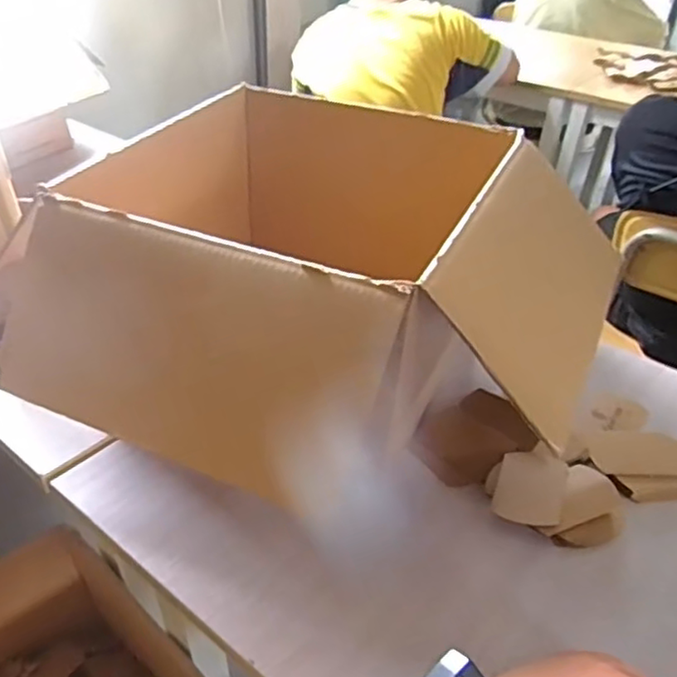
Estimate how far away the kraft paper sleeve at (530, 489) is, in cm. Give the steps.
Endpoints: (492, 492), (565, 492)
Real size ≈ 7.0 cm
Apparent size = 565 - 492 = 73 px
Focal length ≈ 620 px
Distance from the camera = focal length · real size / apparent size = 620 · 7.0 / 73 = 59.5 cm
